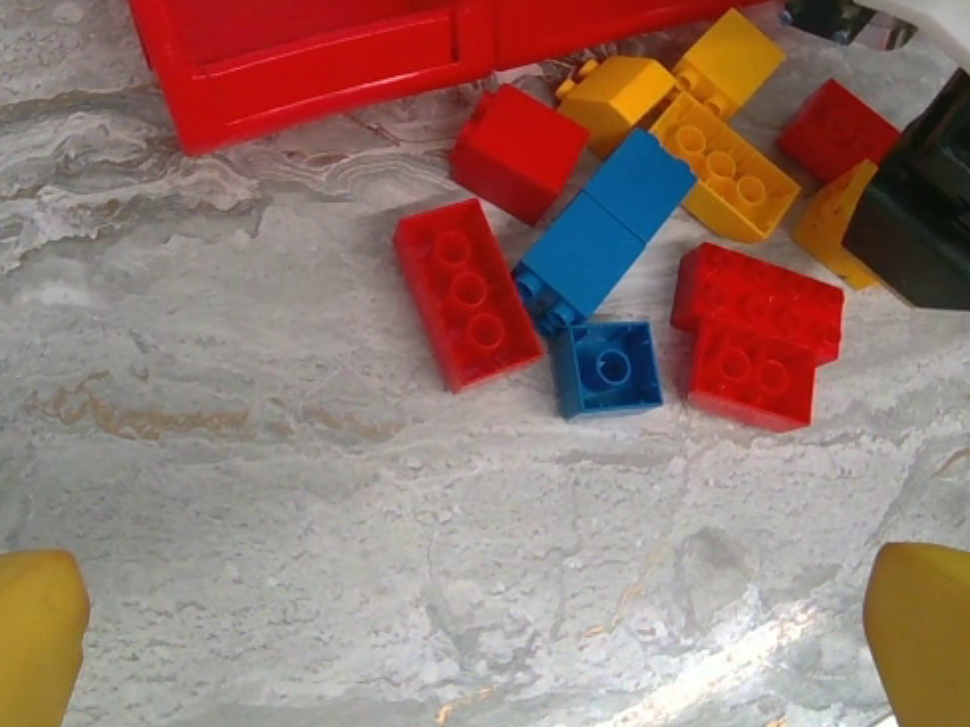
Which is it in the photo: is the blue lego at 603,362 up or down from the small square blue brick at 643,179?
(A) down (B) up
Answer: (A)
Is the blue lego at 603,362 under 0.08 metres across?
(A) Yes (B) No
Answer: (A)
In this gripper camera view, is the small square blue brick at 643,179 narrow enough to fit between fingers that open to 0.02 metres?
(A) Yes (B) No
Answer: (B)
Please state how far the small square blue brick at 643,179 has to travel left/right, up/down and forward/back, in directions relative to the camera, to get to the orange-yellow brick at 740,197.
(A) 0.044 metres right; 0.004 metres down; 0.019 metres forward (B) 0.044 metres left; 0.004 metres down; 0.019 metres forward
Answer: (A)
